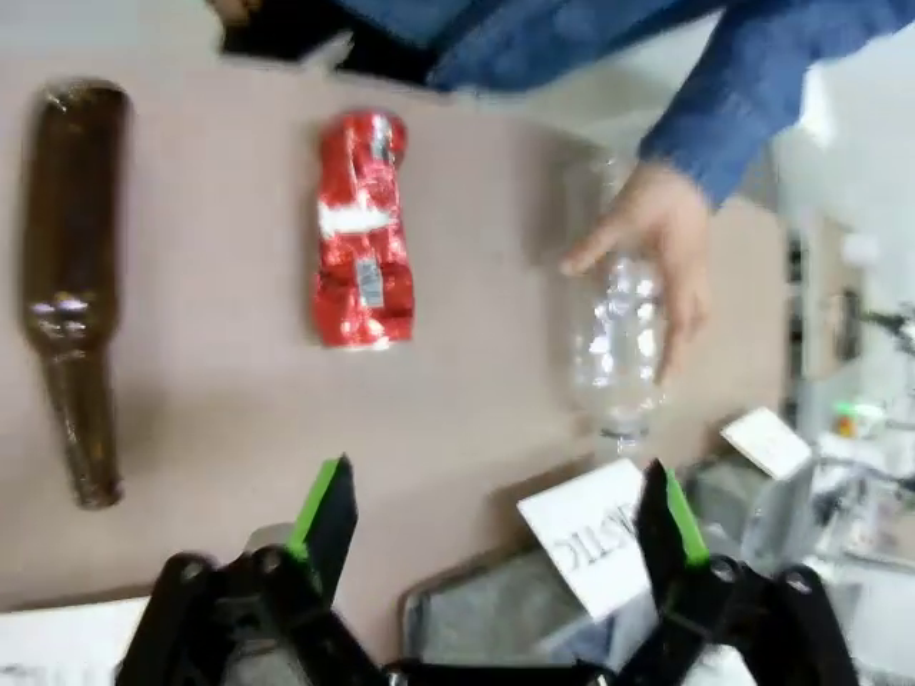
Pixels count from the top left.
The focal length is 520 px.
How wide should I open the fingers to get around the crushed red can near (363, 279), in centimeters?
4.5
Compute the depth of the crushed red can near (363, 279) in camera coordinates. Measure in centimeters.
25.9
